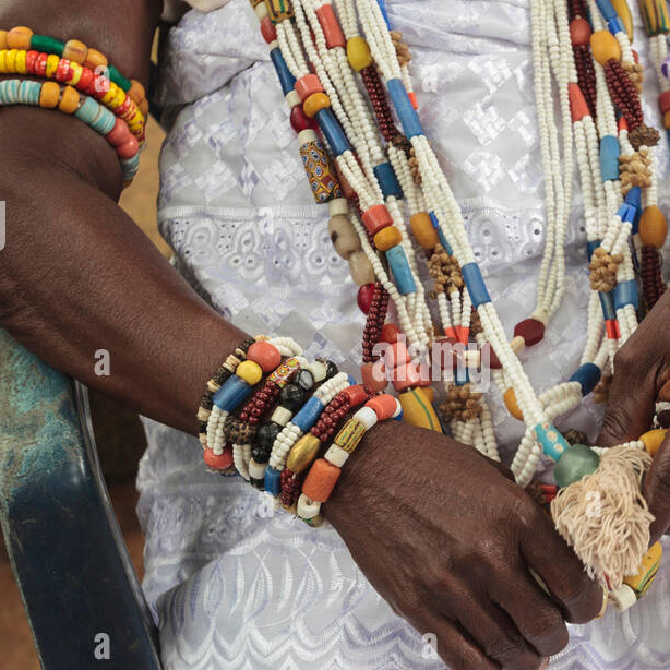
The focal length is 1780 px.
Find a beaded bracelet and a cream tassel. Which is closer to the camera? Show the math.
Beaded bracelet: at (54, 90), depth ≈ 96.4 cm
Cream tassel: at (607, 515), depth ≈ 82.4 cm
Compare the depths: 82.4 < 96.4
Answer: cream tassel
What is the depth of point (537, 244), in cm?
98.3
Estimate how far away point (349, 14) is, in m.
1.009
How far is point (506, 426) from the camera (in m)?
0.969
